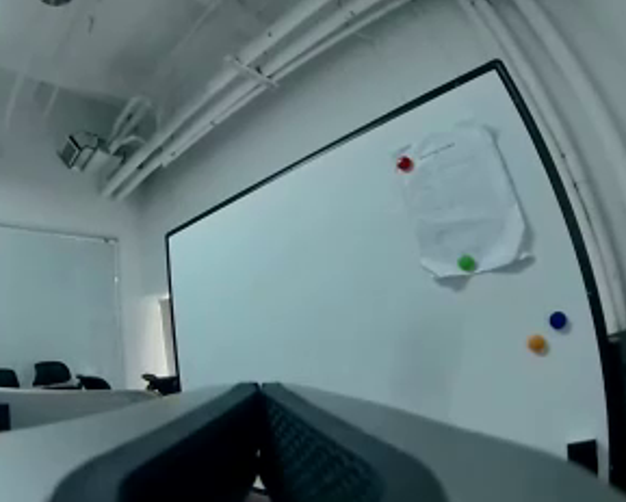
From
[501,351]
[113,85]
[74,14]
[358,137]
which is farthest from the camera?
[113,85]

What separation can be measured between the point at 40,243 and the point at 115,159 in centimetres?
99.3

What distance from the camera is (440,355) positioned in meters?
0.623

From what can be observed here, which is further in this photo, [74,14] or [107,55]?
[107,55]

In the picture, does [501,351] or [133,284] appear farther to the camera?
[133,284]

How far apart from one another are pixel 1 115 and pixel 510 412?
11.935 ft

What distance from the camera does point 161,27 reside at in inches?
77.25

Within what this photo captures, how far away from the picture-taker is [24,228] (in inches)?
79.52

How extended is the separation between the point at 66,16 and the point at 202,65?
3.716 feet

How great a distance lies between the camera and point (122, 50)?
2048 millimetres

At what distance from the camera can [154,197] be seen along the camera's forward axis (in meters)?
2.786

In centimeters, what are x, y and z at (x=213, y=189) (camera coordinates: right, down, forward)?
(-72.8, -45.6, 230.0)

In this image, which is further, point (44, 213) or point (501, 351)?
point (44, 213)

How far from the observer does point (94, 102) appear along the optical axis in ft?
8.775

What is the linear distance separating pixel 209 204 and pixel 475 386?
2118 millimetres

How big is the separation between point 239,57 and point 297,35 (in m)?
0.358

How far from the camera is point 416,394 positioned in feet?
2.096

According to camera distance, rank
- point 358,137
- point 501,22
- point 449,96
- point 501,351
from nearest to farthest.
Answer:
point 501,351, point 449,96, point 358,137, point 501,22

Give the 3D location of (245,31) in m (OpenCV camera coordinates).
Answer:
(-0.449, -1.626, 2.081)

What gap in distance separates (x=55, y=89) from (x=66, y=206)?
3.501 feet

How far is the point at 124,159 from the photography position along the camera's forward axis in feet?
8.205

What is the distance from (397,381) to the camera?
66.3 centimetres

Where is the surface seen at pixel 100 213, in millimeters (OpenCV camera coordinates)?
(-1947, -337, 2606)
